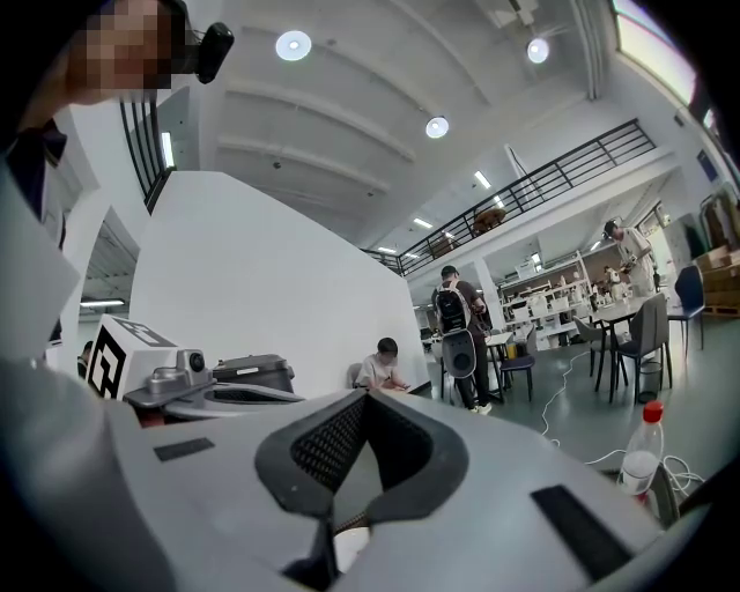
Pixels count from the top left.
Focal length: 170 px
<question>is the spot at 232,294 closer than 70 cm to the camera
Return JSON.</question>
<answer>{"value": false}</answer>
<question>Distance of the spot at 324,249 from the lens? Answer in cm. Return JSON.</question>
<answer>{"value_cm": 222.0}</answer>
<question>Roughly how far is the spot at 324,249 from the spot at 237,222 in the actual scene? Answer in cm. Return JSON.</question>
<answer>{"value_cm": 110.1}</answer>
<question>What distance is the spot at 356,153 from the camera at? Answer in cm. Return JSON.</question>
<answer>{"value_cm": 382.4}</answer>
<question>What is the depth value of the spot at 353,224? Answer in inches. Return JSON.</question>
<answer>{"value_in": 245.1}</answer>
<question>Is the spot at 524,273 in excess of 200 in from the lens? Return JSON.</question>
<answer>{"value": false}</answer>
